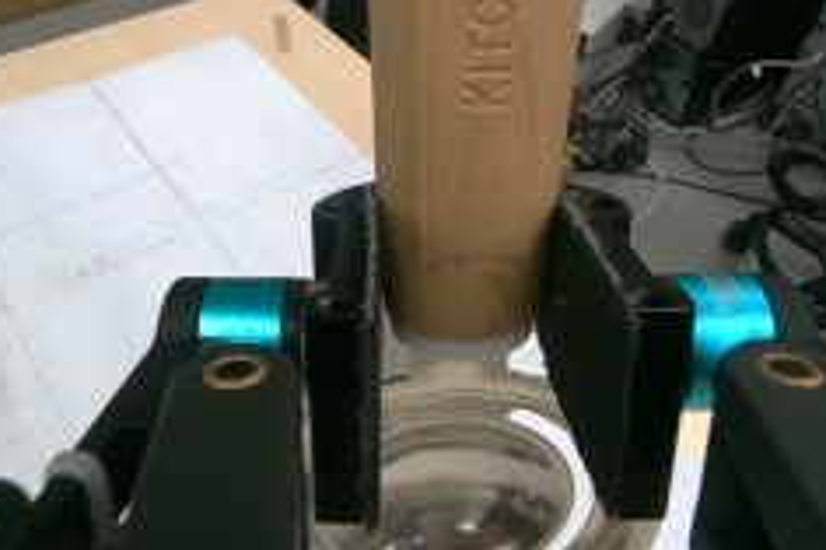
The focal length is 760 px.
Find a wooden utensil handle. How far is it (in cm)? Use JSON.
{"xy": [484, 26], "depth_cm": 8.4}
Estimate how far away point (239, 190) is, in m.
0.523
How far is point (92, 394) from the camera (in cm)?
40.5
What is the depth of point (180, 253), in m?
0.480
